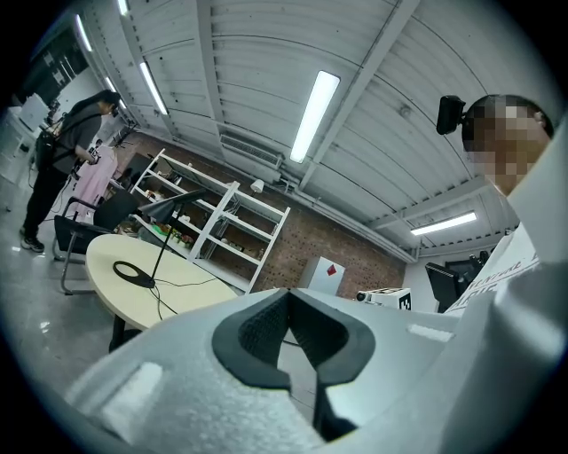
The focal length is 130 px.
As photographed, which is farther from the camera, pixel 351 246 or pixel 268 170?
pixel 351 246

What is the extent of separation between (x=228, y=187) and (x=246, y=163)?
769mm

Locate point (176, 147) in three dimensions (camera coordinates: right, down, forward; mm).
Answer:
(-2973, -2091, 2760)

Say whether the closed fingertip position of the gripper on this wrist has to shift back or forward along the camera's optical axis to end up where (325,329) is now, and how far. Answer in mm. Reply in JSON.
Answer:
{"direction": "back", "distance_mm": 47}

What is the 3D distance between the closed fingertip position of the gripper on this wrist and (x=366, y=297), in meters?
0.192

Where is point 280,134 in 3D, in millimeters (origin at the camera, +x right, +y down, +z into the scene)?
(-80, -1424, 1889)

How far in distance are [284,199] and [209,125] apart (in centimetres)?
231.3

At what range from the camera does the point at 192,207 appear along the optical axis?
2.425 m

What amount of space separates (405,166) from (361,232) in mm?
1721

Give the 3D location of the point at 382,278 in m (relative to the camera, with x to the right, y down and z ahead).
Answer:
(2.338, 1.330, 2.685)

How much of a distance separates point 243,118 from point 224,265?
263.6cm

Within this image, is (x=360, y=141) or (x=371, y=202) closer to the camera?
(x=360, y=141)

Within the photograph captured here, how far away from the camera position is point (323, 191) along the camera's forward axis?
2.665 meters

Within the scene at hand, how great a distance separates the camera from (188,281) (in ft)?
2.451

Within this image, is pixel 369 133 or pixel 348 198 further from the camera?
pixel 348 198

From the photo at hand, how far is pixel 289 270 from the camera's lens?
246.6 cm

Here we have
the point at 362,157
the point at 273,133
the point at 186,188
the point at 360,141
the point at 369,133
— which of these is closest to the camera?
the point at 369,133

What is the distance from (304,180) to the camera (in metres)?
2.356

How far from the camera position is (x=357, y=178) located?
1964mm

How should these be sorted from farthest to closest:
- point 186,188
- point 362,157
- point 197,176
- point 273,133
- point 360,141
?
point 186,188 → point 197,176 → point 273,133 → point 362,157 → point 360,141

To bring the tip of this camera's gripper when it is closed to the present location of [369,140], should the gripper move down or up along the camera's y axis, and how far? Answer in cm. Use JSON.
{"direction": "up", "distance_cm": 108.1}

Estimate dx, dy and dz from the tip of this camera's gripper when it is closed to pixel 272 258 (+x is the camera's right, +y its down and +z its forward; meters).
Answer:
(-0.255, 0.603, 2.372)

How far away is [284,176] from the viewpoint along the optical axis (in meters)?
2.498

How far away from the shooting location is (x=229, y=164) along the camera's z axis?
2.696 m

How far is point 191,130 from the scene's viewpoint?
2.578 metres

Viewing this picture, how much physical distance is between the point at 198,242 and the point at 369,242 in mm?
3467

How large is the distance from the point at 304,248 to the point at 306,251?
64mm
